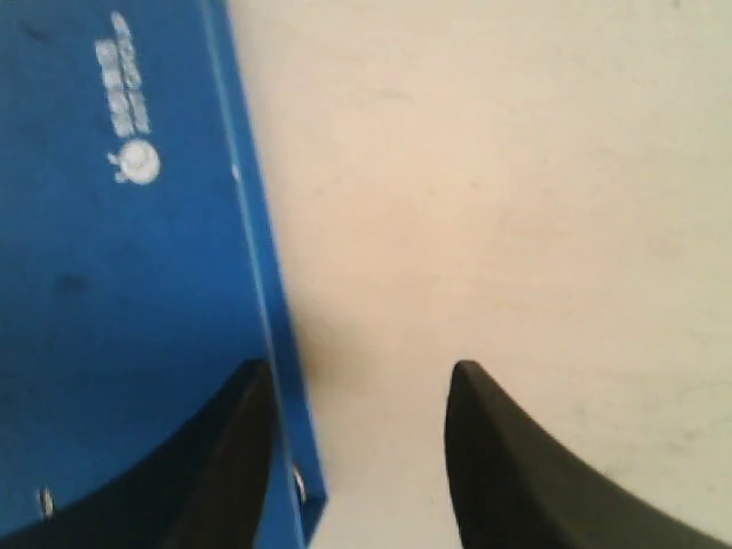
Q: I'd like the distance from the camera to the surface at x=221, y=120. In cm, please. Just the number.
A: 11.8
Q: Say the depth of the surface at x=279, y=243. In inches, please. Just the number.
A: 5.4
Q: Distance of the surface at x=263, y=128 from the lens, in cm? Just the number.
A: 13.1
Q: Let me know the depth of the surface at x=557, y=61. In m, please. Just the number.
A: 0.115
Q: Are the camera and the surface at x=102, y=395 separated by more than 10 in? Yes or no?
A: no
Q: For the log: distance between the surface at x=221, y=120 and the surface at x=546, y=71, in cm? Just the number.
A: 6.8
